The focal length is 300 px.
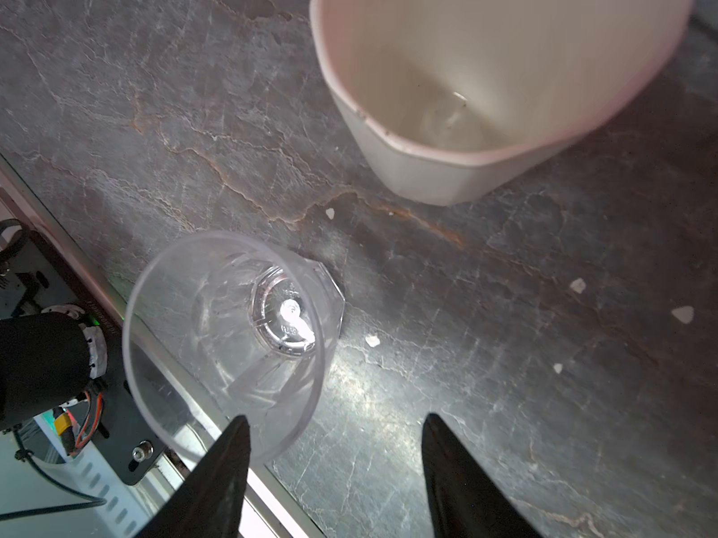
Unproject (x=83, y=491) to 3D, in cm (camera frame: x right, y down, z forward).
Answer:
(-21.6, 16.3, 22.1)

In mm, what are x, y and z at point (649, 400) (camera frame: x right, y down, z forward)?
(149, 63, 172)

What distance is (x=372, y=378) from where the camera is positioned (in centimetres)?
18.9

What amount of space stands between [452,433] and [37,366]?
0.23m

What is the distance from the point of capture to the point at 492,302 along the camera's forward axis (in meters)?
0.18

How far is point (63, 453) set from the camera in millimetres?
222

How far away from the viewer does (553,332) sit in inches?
6.92

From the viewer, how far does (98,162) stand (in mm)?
207

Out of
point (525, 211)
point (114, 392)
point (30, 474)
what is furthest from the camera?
point (30, 474)

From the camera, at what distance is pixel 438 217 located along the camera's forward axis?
18.0 cm

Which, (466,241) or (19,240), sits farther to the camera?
(19,240)

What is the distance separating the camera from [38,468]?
22.2 centimetres

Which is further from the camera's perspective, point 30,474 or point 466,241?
point 30,474

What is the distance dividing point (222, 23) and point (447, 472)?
0.831ft

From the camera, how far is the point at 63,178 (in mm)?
211

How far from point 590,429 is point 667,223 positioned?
0.11m
